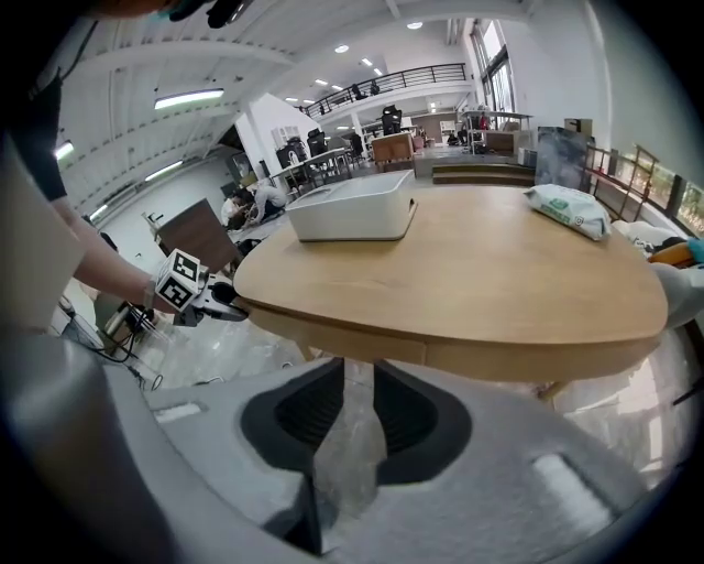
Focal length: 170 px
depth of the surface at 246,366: 0.683 m
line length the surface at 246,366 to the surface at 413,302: 0.890 m
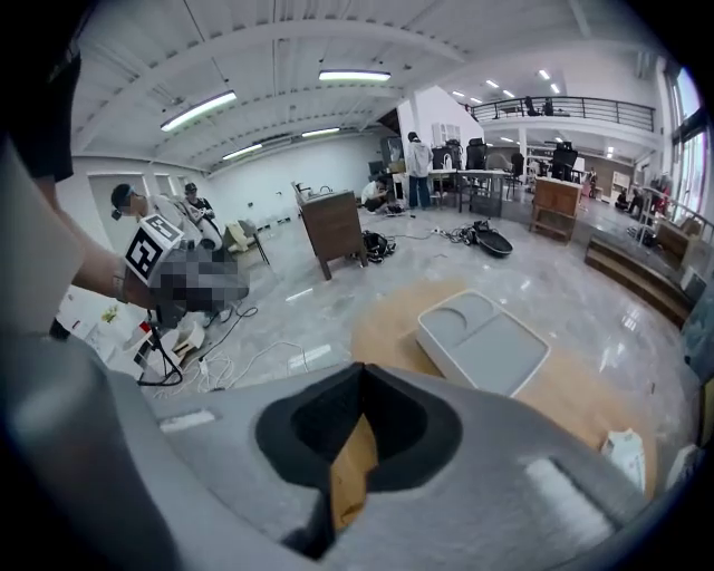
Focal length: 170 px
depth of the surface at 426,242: 2.053 m
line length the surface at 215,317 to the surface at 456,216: 3.931 m
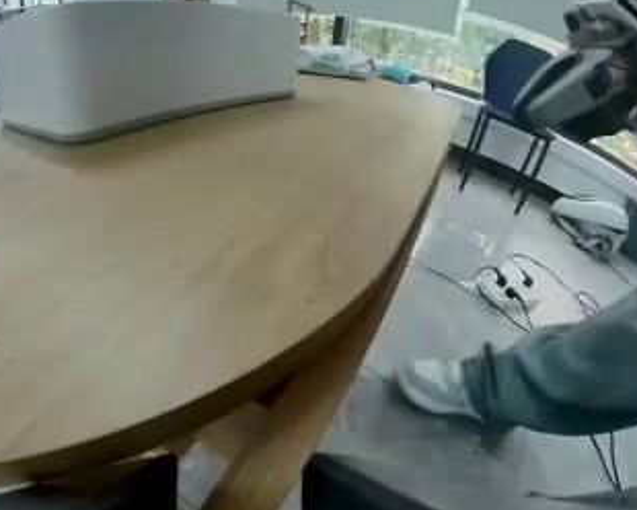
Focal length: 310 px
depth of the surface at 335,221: 0.120 m
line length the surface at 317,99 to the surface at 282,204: 0.269 m
